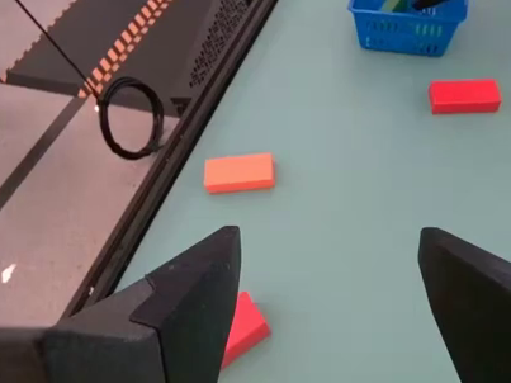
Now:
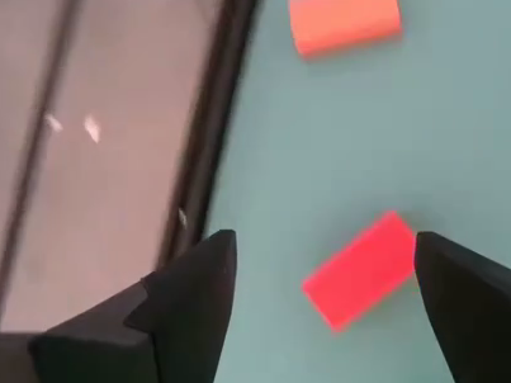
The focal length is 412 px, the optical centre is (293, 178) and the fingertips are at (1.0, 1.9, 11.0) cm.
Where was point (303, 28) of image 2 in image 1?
[212, 177]
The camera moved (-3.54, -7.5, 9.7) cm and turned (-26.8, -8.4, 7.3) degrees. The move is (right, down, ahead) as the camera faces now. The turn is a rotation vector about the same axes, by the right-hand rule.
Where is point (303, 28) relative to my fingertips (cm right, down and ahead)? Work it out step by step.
Match in image 1: (212, 177)
Lens distortion: small
With the camera's turn undone = (212, 177) rotated by (26.8, 8.4, -7.3) degrees = (256, -21)
Disparity in y = -21 - 28 = -49 px
Pixels from centre = -21 - 178 = -199 px
Depth = (focal length * move down - pixels from centre * move ahead) / disparity = (412 * (-7.5) - (-199) * 9.7) / (-49) = (-3090 - (-1930.3)) / (-49) = -1159.7 / (-49) = 23.7 cm
Right of the camera = (x - centre x) * depth / focal length = (303 - 293) * 23.7 / 412 = 0.6 cm
Down from the camera = (y - centre y) * depth / focal length = (28 - 178) * 23.7 / 412 = -8.6 cm
From the fingertips = (right, down, depth) - fingertips = (0.6, -8.6, 23.7) - (1.0, 1.9, 11.0) = (-0.4, -10.5, 12.7) cm
Is that point where the fingertips would close? no
